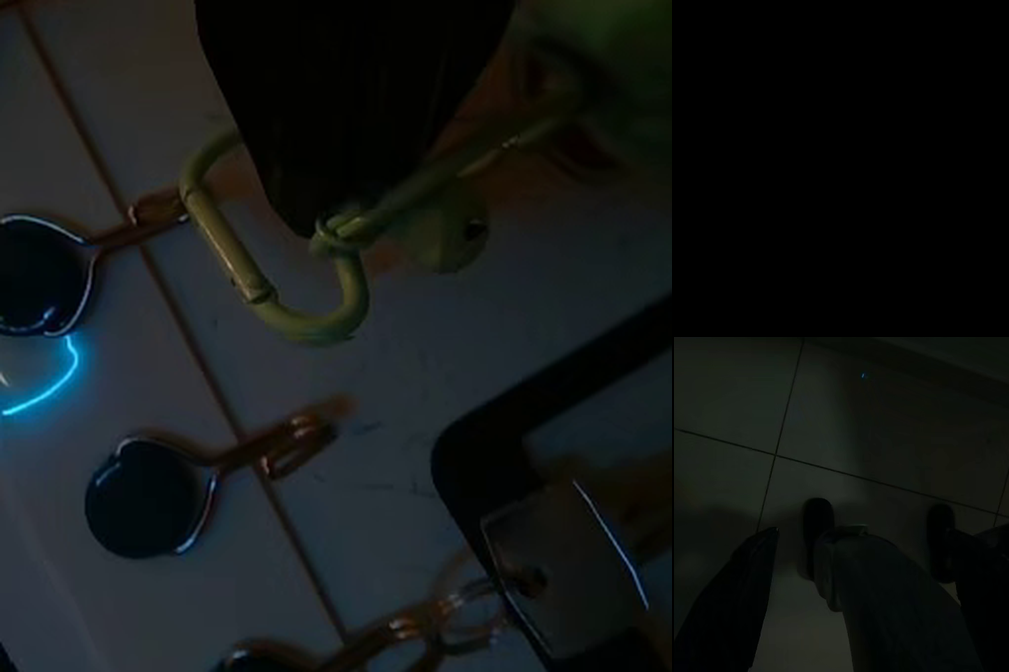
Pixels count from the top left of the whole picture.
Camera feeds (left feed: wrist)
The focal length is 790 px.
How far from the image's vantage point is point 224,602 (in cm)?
13.7

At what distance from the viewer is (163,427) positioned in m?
0.136

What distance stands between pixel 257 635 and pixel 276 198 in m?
0.082

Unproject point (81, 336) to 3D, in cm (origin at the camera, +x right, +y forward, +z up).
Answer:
(-4.5, 13.5, 0.0)

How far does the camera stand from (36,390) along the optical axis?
0.135 m

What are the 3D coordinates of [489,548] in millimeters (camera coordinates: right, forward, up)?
(25, 134, -35)

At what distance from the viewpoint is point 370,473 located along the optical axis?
0.139 metres

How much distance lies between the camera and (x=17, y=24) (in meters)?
0.131

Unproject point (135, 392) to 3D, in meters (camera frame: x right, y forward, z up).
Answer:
(-0.035, 0.136, -0.010)

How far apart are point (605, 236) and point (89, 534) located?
4.04 inches

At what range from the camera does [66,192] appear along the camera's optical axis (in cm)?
13.4

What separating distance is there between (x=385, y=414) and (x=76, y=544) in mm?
59

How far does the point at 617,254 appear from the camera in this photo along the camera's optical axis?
13.7cm

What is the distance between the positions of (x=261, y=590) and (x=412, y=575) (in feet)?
0.086

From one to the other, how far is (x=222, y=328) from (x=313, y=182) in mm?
56

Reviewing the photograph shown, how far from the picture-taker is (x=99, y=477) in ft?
0.436

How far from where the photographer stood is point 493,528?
0.132m

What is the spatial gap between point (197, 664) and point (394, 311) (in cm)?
7.1
